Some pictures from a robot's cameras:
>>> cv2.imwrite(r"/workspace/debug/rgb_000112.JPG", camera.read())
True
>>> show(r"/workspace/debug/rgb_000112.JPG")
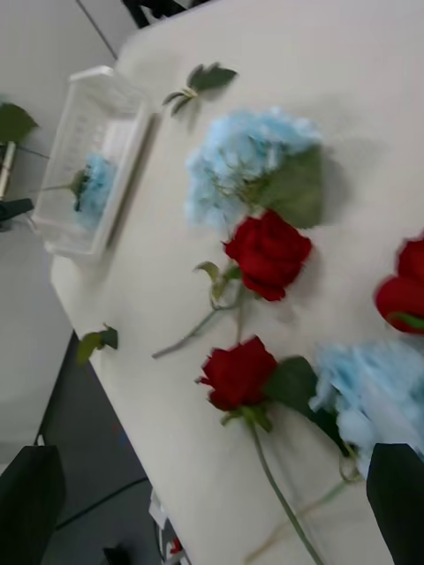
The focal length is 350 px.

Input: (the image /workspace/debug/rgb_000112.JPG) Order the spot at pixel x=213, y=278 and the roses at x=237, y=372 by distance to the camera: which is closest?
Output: the roses at x=237, y=372
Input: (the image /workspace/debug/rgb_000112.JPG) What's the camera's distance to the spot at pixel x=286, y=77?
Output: 17.1 in
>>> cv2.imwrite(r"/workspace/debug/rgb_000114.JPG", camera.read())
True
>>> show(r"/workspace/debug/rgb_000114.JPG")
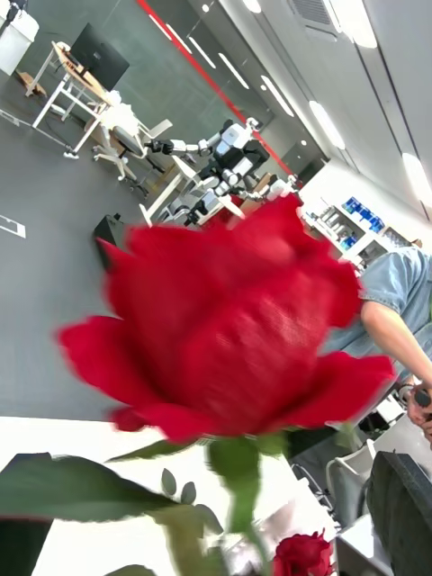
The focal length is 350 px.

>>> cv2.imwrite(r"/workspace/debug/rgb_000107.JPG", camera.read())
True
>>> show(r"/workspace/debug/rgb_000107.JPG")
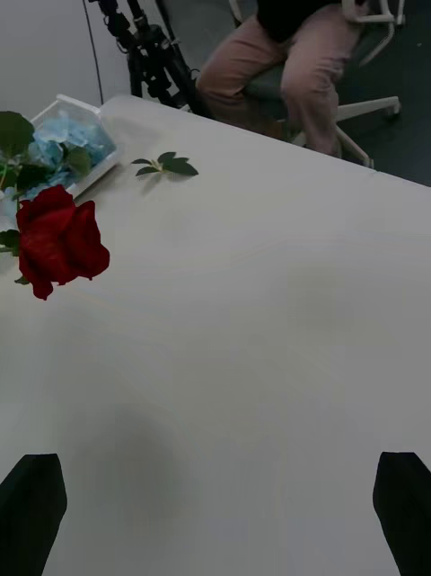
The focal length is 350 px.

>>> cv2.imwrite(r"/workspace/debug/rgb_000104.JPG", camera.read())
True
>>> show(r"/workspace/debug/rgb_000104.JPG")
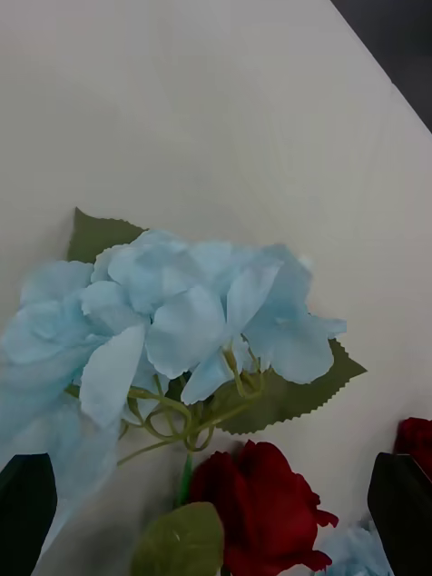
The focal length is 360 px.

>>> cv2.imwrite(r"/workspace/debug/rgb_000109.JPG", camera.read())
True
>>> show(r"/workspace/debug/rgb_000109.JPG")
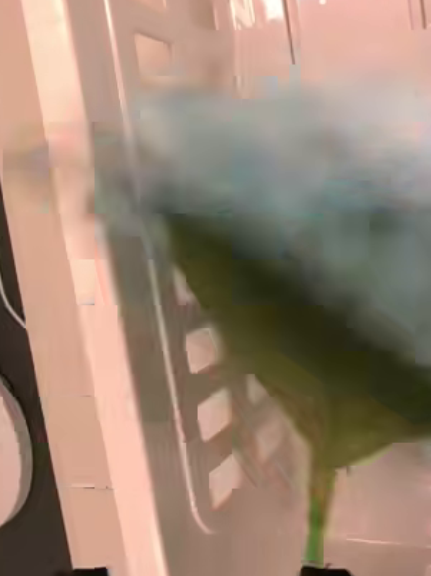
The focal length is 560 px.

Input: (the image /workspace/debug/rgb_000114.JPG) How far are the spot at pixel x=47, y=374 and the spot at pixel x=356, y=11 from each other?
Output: 141.7 in
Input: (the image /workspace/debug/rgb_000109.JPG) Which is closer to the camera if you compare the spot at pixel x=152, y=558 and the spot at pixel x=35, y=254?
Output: the spot at pixel x=152, y=558
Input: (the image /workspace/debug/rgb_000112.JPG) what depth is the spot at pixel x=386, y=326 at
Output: 11.4 in
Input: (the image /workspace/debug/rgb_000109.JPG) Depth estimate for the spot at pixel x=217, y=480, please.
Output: 7.9 in
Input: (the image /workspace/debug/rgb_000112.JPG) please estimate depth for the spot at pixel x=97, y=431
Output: 89.5 in
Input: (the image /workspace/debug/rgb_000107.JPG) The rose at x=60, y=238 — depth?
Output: 11.4 in
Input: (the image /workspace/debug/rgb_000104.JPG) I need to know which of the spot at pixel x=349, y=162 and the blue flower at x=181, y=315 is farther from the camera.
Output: the spot at pixel x=349, y=162
